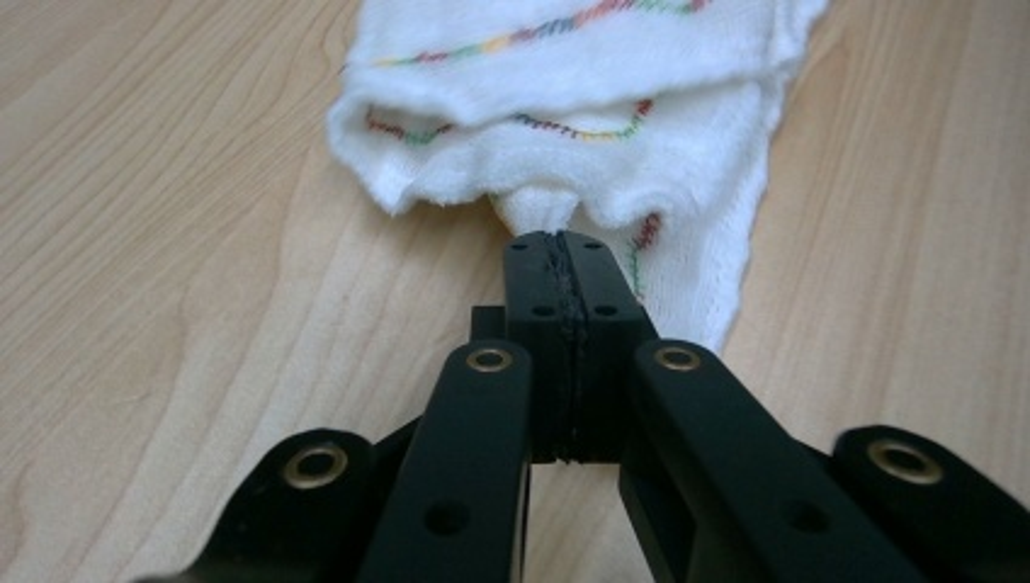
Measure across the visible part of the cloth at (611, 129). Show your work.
Real span ≈ 12.4 cm
Opposite edges: (351, 54), (766, 174)
Apparent span = √((766 − 351)² + (174 − 54)²) = 432 px
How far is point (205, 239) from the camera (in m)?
0.150
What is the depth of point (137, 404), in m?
0.130
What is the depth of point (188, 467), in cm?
12.3
